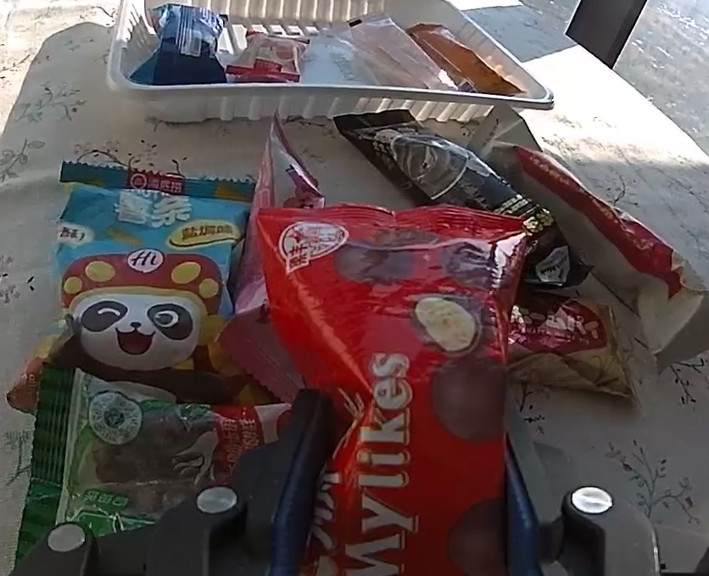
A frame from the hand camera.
farther of the spot at pixel (464, 326) and the spot at pixel (244, 555) = the spot at pixel (464, 326)
estimated depth of the spot at pixel (420, 542) = 8.5 cm
depth to the spot at pixel (286, 482) = 8.7 cm
line length the spot at pixel (464, 326) to the spot at pixel (311, 539) = 5.1 cm
the spot at pixel (433, 520) depth (from camera) = 8.5 cm
